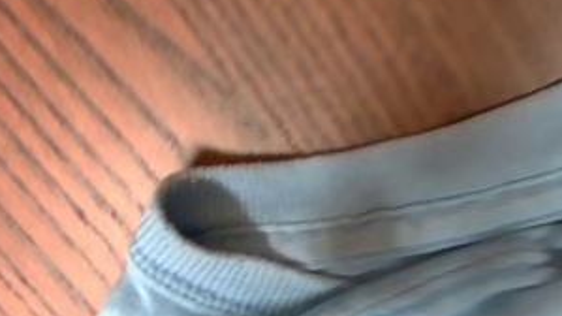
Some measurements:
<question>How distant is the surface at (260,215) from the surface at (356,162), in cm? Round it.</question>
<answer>2</answer>
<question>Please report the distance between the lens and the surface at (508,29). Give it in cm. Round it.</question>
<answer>10</answer>
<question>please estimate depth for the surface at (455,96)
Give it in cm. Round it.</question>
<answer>11</answer>
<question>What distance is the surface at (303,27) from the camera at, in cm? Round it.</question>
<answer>11</answer>
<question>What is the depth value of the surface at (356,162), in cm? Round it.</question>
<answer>11</answer>
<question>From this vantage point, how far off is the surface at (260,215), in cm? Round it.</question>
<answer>12</answer>
